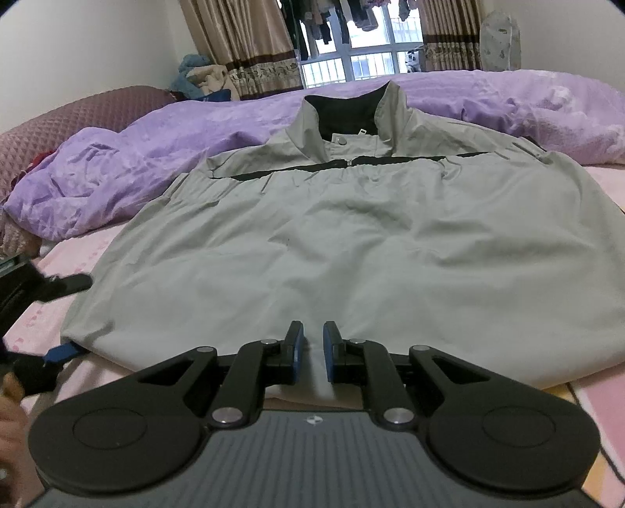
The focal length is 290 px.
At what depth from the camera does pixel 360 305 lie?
15.4 cm

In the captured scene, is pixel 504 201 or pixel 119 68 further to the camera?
pixel 119 68

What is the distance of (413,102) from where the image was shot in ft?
1.237

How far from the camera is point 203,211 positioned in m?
0.279

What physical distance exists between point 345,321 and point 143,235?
229 millimetres

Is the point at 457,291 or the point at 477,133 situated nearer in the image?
the point at 457,291

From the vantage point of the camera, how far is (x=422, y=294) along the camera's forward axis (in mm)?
153

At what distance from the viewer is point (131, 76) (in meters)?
1.564

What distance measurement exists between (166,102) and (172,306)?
83.95 inches

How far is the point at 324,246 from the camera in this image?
19.0 centimetres

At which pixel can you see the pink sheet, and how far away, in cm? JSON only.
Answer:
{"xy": [78, 250], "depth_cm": 42.2}

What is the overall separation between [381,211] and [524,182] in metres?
0.152

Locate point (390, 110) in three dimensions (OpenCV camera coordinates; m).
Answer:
(0.105, -0.205, 0.346)

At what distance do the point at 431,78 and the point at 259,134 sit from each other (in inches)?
14.88

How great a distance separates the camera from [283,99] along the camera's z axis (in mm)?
612

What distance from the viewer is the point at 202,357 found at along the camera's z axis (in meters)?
0.081

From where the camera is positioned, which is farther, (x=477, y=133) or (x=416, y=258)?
(x=477, y=133)

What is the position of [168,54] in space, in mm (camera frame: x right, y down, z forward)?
(-1318, -1890, 1905)
